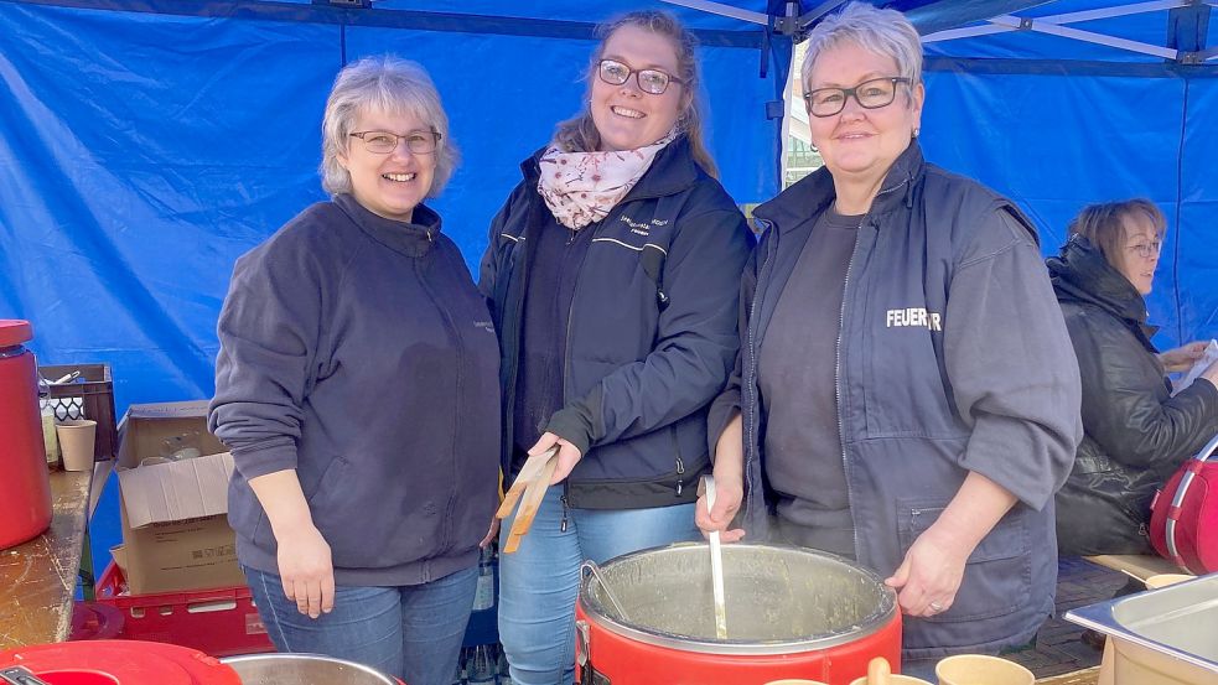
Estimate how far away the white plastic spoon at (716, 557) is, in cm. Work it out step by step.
Edge pixels: (708, 475), (723, 640)
Real span parallel to the image plane ≈ 25.4 cm
Span in the image = √((723 − 708)² + (640 − 475)²) = 166 px
Focal length ≈ 910 px
Depth = focal length × real span ÷ span in the image = 910 × 25.4 ÷ 166 = 139.2 cm
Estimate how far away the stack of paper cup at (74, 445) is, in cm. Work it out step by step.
Edge pixels: (76, 419), (76, 472)
Real span parallel to the image plane ≈ 14.7 cm
Span in the image = 472 − 419 = 53 px
Depth = focal length × real span ÷ span in the image = 910 × 14.7 ÷ 53 = 252.4 cm
